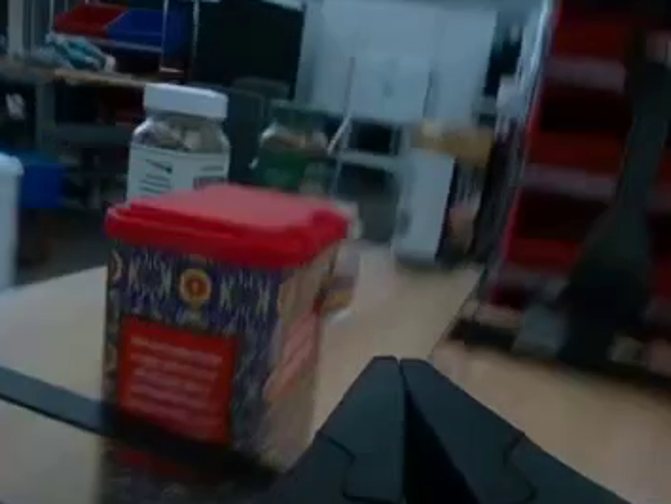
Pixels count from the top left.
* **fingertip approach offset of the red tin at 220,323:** 1.2 in.
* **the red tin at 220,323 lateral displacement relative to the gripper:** 1.5 in to the left.
